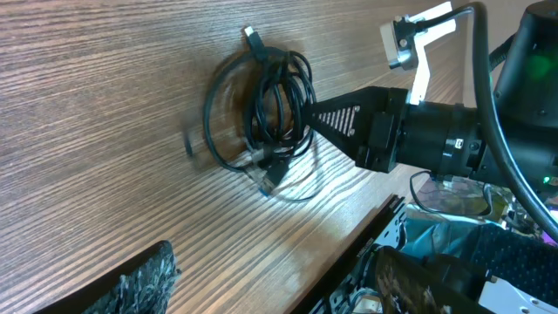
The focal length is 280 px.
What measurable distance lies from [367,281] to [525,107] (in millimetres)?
324

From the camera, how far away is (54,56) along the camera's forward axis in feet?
0.522

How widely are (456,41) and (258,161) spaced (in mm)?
586

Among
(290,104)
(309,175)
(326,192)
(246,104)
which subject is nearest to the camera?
(246,104)

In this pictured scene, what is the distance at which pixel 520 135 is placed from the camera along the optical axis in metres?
0.187

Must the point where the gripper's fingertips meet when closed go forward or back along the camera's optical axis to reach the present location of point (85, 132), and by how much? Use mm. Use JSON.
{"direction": "forward", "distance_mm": 80}

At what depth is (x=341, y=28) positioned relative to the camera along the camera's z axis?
0.331m

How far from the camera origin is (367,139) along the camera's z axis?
22.8 centimetres

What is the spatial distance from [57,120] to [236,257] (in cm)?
18.6

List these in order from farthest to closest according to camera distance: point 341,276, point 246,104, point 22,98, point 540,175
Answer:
point 341,276 → point 246,104 → point 540,175 → point 22,98

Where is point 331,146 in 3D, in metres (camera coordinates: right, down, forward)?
(0.065, -0.013, 0.355)

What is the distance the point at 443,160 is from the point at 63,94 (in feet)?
0.856

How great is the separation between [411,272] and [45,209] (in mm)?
198

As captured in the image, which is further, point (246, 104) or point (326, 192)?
point (326, 192)

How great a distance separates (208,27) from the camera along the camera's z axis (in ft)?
0.721

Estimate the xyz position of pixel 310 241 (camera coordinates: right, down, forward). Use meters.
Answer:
(0.039, 0.105, 0.357)

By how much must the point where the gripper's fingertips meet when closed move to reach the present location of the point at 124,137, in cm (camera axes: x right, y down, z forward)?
(-10.4, -4.7, 9.6)

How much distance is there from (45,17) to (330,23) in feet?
0.846

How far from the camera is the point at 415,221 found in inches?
20.40

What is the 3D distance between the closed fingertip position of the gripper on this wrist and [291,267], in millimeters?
263

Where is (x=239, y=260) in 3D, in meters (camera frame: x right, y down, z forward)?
(-0.040, 0.102, 0.280)

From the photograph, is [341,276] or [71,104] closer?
[71,104]

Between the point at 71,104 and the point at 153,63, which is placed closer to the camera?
the point at 71,104

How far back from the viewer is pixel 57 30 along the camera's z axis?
0.158m

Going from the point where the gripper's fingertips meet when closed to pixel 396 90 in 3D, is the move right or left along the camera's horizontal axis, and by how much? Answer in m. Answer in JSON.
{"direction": "right", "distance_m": 0.091}

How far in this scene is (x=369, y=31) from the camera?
0.372 metres

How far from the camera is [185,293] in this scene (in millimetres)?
243
